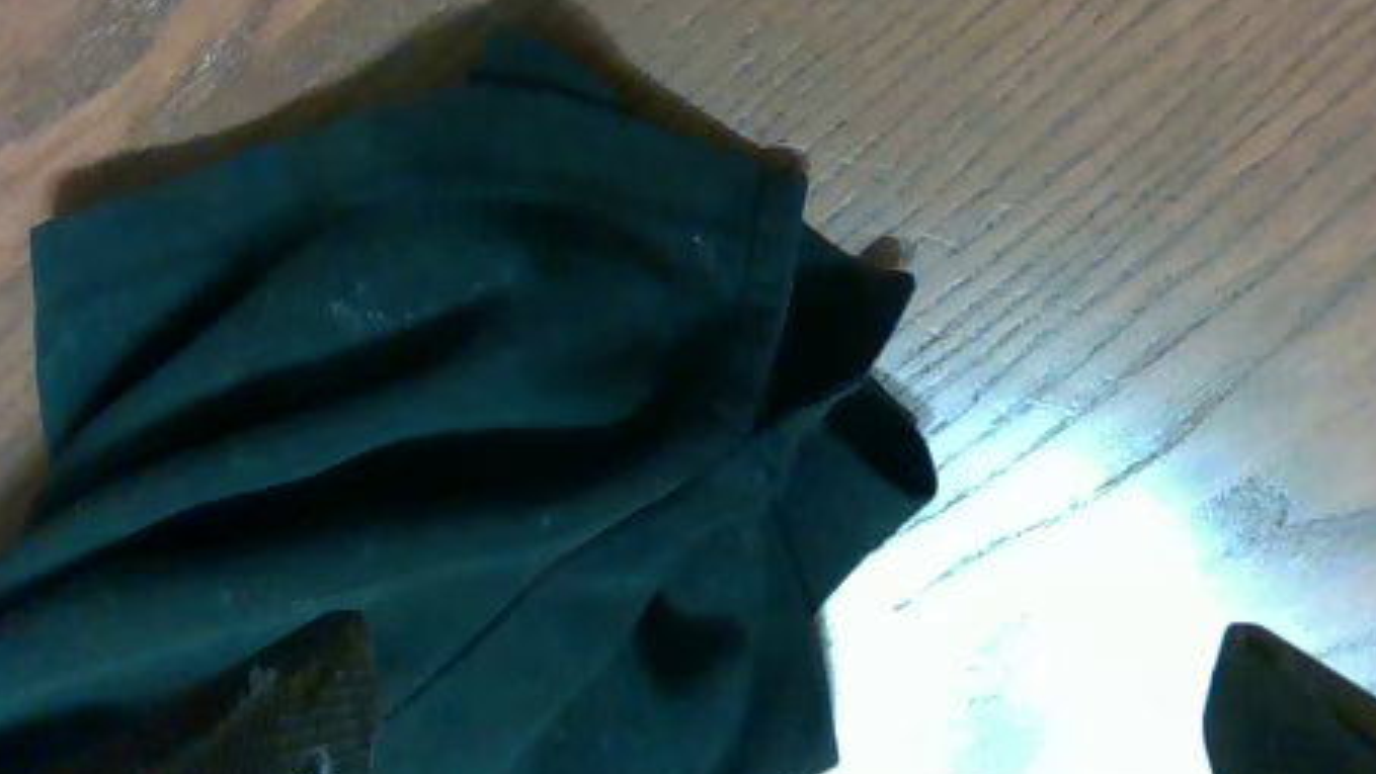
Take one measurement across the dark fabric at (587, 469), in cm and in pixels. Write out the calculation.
Actual size ≈ 18.0 cm
Edges: (46, 438), (932, 489)
Size in the image = √((932 - 46)² + (489 - 438)²) = 887 px
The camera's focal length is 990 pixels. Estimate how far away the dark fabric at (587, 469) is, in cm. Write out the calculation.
Depth = focal length × actual size / size in the image = 990 × 18.0 / 887 = 20.1 cm
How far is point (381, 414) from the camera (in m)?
0.19
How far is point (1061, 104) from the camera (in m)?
0.18
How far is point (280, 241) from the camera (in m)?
0.18
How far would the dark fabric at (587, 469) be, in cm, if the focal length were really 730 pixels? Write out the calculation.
Depth = focal length × actual size / size in the image = 730 × 18.0 / 887 = 14.8 cm
